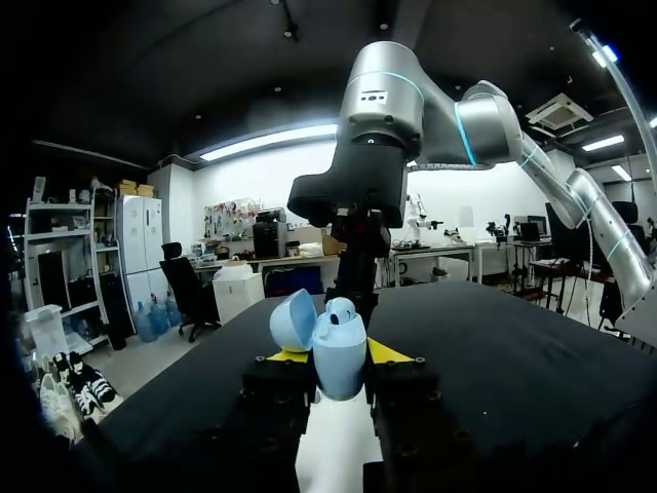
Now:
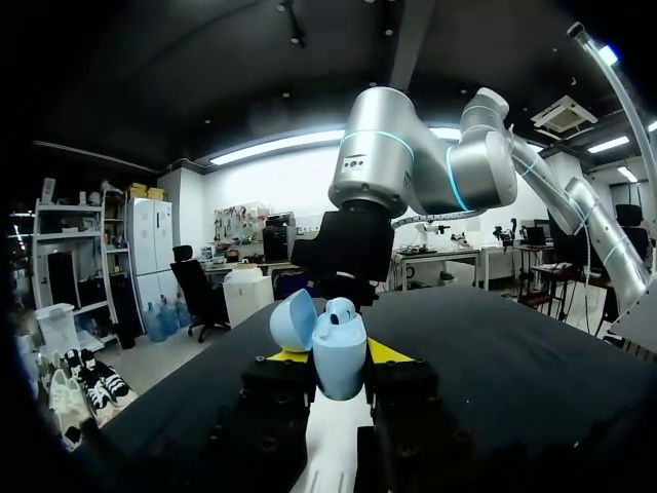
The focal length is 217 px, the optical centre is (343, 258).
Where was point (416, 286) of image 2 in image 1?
[409, 282]
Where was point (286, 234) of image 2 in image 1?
[277, 230]
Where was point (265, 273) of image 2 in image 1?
[255, 270]
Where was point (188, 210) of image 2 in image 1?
[178, 206]
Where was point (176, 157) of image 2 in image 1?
[166, 153]
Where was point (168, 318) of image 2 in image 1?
[159, 318]
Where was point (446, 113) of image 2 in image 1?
hidden
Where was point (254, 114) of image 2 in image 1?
[245, 109]
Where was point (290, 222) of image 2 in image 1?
[280, 218]
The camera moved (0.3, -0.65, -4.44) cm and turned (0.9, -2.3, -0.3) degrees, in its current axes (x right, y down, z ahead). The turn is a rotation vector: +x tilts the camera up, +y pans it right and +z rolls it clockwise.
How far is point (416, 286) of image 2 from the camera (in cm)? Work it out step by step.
In image 1: (409, 282)
Lens distortion: small
Without the rotation = (409, 282) rotated by (-0.9, 2.3, 0.3) degrees = (419, 286)
Shift in x = 419 - 416 = 3 px, too small to triangulate
Estimated depth ~ 281.2 cm
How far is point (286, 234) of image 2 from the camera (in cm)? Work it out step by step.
In image 1: (277, 230)
Lens distortion: small
Without the rotation = (277, 230) rotated by (-0.9, 2.3, 0.3) degrees = (287, 233)
Shift in x = 287 - 286 = 1 px, too small to triangulate
Estimated depth ~ 266.6 cm
